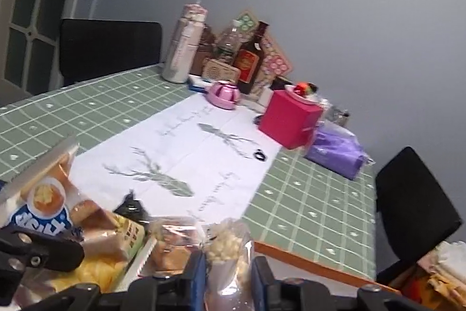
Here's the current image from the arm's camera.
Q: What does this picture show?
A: A table with a green checked cloth holds a white sheet with drawings and writing, a pink box, bottles and packets, with black chairs around it and black gripper parts in the foreground.
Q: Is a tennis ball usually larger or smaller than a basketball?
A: A tennis ball is usually smaller than a basketball.
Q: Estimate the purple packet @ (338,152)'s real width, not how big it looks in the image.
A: 0.150 m
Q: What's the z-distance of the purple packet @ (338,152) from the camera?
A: 0.893 m
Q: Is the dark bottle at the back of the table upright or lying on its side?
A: Upright
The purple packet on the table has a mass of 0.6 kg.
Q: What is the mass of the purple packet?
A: The purple packet has a mass of 0.6 kg.
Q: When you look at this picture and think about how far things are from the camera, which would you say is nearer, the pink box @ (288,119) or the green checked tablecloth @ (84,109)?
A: The green checked tablecloth
